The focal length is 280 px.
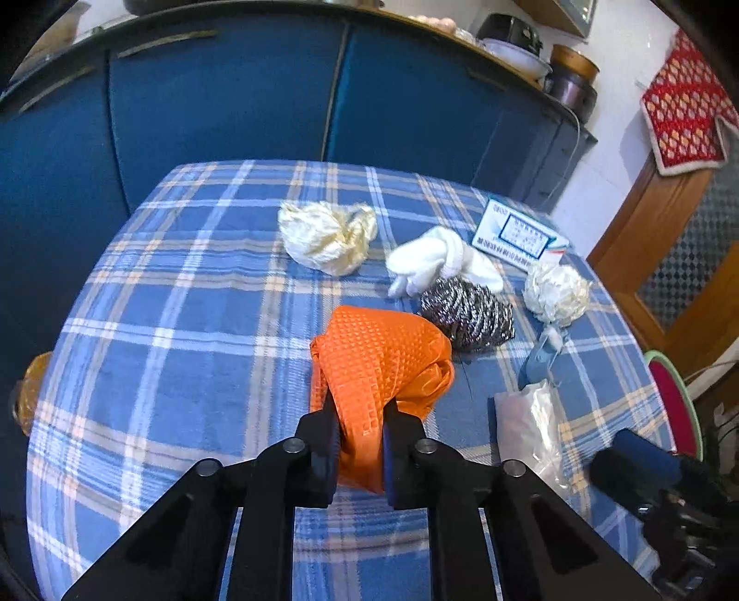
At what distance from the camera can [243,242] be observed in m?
0.201

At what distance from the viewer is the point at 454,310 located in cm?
14.7

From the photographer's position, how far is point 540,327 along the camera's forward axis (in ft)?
0.663

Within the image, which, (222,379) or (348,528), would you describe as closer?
(348,528)

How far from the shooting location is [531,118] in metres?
0.594

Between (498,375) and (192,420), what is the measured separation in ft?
0.585

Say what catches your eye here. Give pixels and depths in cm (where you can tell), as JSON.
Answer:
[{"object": "small box", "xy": [517, 231], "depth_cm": 22.6}, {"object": "orange textured glove", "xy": [384, 352], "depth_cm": 10.7}, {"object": "steel scourer", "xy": [467, 310], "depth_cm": 14.7}, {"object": "white glove", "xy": [439, 264], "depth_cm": 16.8}, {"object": "wooden door", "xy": [665, 241]}]

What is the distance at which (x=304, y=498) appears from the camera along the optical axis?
65 mm

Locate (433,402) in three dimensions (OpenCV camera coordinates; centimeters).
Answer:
(3.5, 4.3, 13.4)

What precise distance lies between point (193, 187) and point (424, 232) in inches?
9.64

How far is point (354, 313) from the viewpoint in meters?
0.122

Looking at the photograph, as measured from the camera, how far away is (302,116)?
393mm

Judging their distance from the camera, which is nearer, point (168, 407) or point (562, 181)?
point (168, 407)

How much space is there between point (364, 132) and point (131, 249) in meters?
0.465

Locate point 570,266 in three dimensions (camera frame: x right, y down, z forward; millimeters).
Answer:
(263, -63, 287)

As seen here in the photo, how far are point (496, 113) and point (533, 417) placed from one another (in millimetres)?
760

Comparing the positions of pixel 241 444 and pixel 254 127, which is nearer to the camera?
pixel 241 444

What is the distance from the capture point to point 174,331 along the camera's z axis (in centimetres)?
14.3
